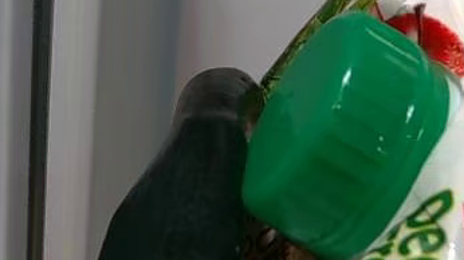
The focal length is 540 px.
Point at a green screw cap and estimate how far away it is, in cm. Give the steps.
Location: (353, 119)
Edge pixels: (287, 236), (401, 34)
Apparent size = √((401 - 287)² + (236 - 34)²) = 232 px
Real size ≈ 2.7 cm
Distance from the camera = focal length × real size / apparent size = 540 × 2.7 / 232 = 6.3 cm
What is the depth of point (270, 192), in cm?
6.1
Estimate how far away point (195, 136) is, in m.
0.069
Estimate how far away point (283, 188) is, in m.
0.061
